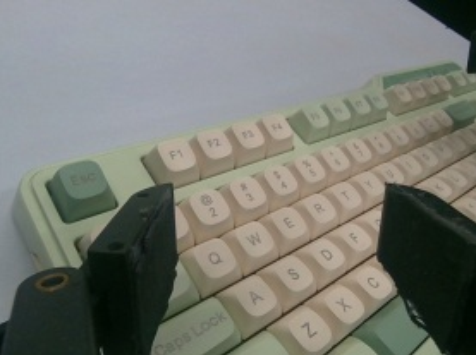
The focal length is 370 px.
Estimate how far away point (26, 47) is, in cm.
23.2
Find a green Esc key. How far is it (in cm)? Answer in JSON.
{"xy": [79, 191], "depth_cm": 12.7}
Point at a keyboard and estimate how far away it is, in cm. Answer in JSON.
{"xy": [287, 333], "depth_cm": 12.3}
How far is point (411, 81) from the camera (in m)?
0.28
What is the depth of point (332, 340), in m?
0.13
